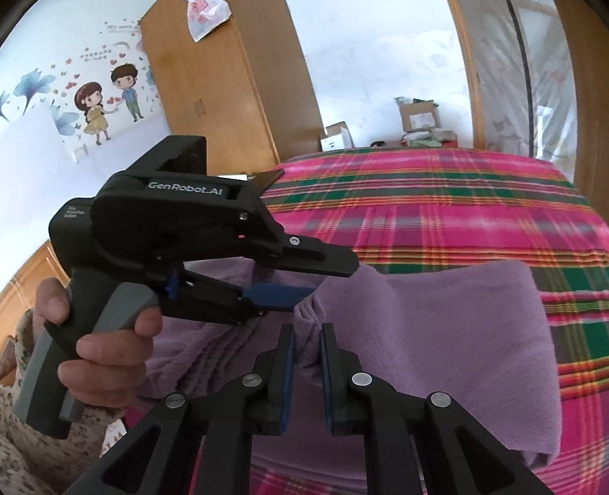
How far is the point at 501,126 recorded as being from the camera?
46.82 inches

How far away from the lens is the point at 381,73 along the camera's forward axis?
3.915ft

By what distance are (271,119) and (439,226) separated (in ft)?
3.75

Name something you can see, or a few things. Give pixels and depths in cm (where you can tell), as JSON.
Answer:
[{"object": "purple garment", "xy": [442, 340], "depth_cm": 14.2}, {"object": "patterned sleeve", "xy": [32, 455]}, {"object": "wooden wardrobe", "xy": [229, 90], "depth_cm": 109.7}]

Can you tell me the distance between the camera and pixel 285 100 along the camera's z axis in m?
1.24

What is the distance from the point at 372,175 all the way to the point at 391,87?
3.813 ft

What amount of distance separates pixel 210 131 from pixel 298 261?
150.0 centimetres

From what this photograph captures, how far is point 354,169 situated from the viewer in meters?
0.53

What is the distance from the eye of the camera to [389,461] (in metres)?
0.04

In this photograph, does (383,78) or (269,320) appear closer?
(269,320)

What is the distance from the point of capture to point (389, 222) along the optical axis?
31.5cm

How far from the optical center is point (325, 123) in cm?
160.9

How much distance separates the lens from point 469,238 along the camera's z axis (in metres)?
0.25

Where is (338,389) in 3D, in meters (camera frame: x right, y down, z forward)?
(0.011, 0.045, 0.071)

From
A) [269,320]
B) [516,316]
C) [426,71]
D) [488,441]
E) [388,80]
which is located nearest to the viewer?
[488,441]

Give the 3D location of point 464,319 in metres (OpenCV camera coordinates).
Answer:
(0.112, 0.049, 0.146)

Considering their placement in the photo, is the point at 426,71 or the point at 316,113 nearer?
the point at 426,71

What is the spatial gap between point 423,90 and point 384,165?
107.3cm
